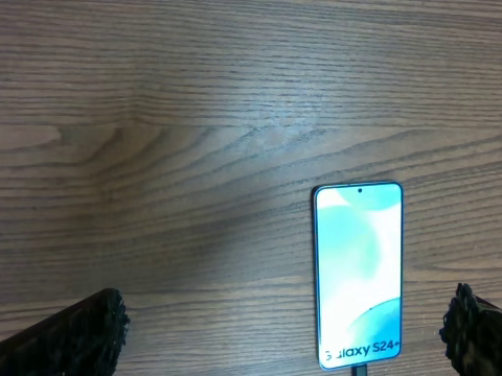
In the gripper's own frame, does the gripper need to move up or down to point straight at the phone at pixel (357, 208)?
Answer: down
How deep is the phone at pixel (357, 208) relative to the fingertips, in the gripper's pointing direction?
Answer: 6.5 in
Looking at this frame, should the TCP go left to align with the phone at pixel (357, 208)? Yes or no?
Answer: no
